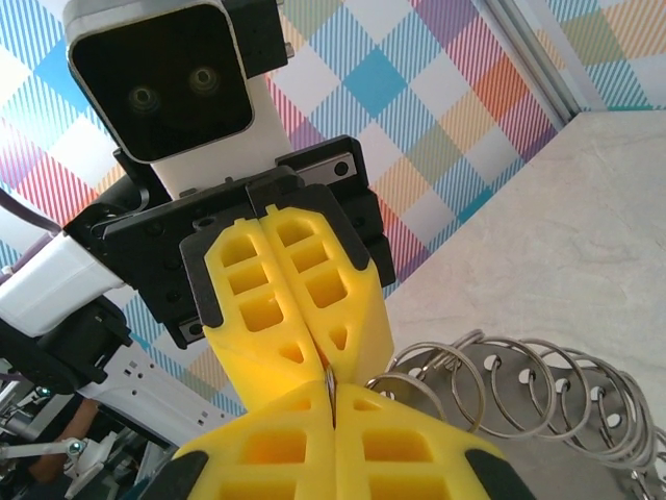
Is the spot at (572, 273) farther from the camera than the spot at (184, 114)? Yes
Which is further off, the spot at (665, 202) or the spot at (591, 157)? The spot at (591, 157)
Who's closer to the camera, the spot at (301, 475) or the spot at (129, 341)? The spot at (301, 475)
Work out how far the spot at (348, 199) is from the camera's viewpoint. 0.172m
